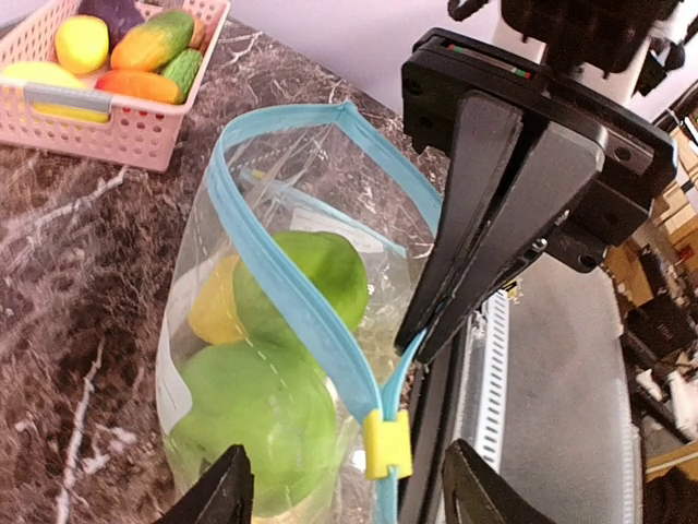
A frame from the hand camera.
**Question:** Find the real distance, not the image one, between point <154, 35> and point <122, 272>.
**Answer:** 0.259 m

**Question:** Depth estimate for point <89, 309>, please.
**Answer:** 0.227 m

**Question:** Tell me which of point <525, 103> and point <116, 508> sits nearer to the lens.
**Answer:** Point <525, 103>

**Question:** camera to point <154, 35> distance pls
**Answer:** 0.314 m

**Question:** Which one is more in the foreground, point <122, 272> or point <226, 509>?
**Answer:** Point <226, 509>

